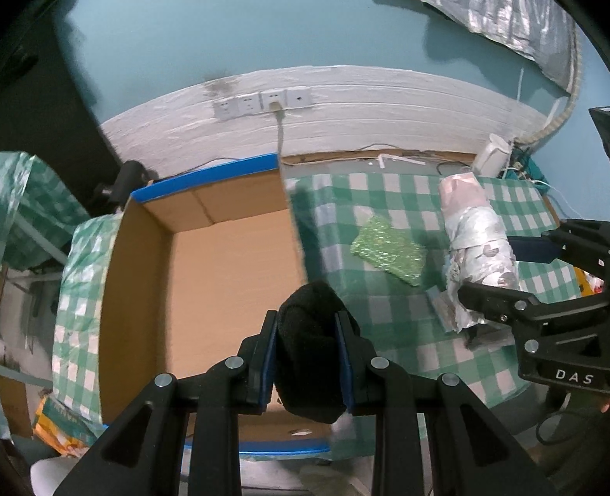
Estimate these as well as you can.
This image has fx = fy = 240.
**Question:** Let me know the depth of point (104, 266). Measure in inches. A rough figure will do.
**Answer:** 13in

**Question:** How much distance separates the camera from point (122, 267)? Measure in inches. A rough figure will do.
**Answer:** 9in

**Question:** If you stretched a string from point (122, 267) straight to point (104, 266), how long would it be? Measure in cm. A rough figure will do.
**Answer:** 19cm

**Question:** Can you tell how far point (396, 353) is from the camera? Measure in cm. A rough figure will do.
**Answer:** 25cm

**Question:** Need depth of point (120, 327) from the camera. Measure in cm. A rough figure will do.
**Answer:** 21cm

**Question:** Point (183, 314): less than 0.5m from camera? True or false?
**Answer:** True

